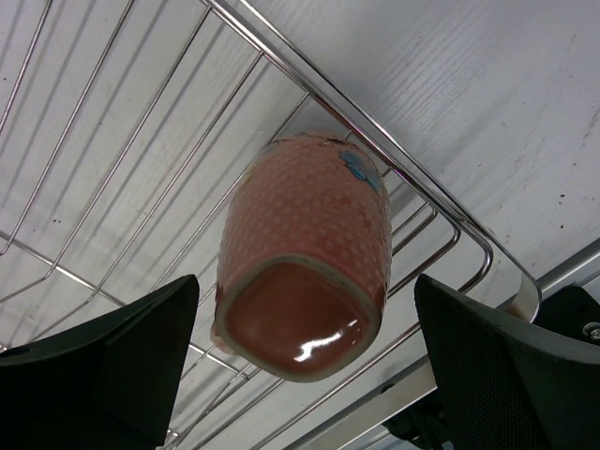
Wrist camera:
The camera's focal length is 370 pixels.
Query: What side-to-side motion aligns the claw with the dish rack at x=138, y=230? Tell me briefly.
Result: For the dish rack at x=138, y=230: 11.8cm left.
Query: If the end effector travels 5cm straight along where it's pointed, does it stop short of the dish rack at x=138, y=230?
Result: Yes.
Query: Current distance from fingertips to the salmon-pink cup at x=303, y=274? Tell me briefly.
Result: Around 4.0cm, I'd say.
